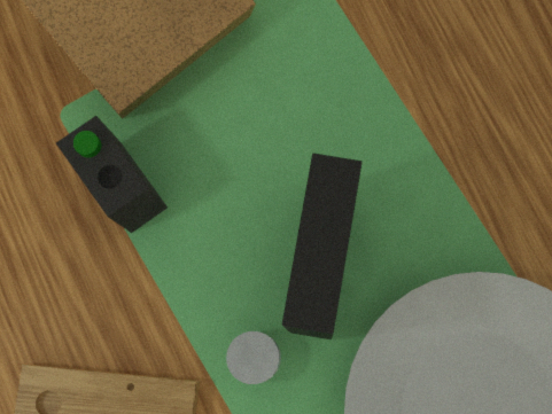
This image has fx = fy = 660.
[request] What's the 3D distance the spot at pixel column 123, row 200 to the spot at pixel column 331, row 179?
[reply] about 14 cm
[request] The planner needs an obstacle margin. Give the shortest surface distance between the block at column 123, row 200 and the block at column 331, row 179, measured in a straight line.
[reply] about 10 cm
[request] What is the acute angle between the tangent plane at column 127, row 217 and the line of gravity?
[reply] about 0 degrees
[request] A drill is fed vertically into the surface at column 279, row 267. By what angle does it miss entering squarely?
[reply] about 0 degrees
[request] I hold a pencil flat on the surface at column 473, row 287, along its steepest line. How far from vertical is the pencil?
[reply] about 66 degrees
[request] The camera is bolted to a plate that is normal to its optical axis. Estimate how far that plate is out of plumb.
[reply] about 76 degrees
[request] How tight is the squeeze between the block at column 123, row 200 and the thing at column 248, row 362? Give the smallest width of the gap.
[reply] about 11 cm
